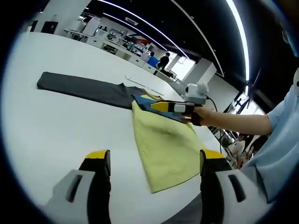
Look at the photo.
How much is the distance from the bare forearm seen at (233,123) to the dark grey sheet seen at (86,90), in cm? Roughly is fine.
Answer: 48 centimeters
From this vantage point, how far off is the bare forearm seen at (233,123), in cm? Roughly is fine.
Answer: 26 centimeters
Which one's nearer, the dark grey sheet seen at (86,90) or pixel (219,149)?
Answer: The dark grey sheet seen at (86,90)
What's the difference between how far pixel (158,37) is and how far pixel (111,150) is from the camera, in cm? Roughly is fine.
Answer: 495 centimeters
